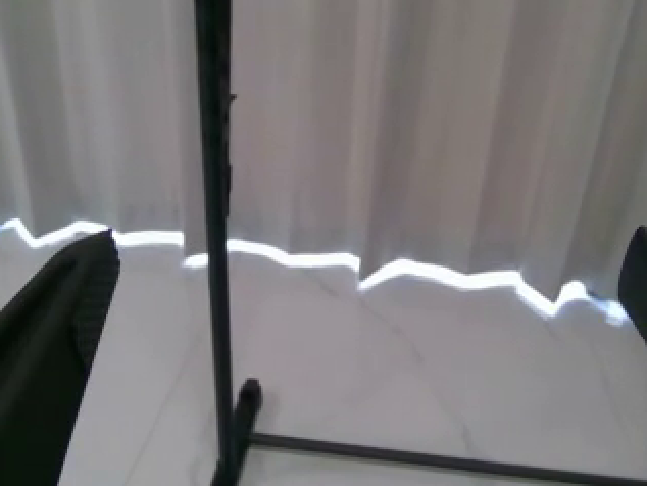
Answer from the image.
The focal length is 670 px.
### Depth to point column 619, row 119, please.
1.30 m

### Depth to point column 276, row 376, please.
1.21 m

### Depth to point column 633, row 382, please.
1.25 m

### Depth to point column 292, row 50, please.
1.34 m

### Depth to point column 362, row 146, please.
1.41 m

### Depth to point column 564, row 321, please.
1.41 m

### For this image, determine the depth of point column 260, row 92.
1.40 m

